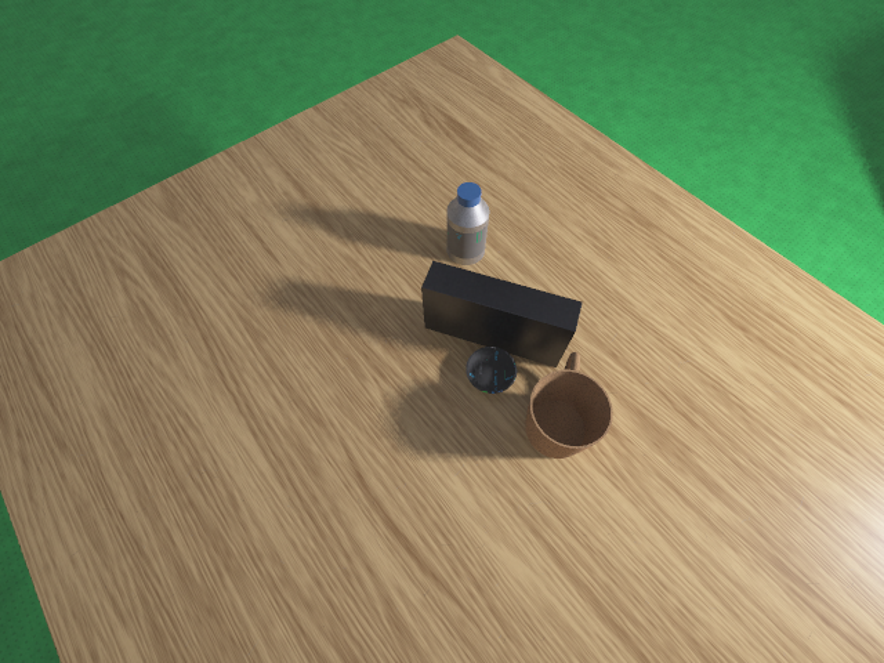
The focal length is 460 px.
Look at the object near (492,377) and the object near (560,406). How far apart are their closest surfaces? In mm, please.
32 mm
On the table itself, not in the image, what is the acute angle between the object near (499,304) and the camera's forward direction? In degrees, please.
70 deg
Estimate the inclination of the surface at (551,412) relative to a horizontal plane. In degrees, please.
0 deg
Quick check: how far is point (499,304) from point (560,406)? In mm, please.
152 mm
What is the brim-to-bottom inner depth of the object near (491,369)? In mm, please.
15 mm
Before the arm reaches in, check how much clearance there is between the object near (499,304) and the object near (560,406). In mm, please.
6 mm
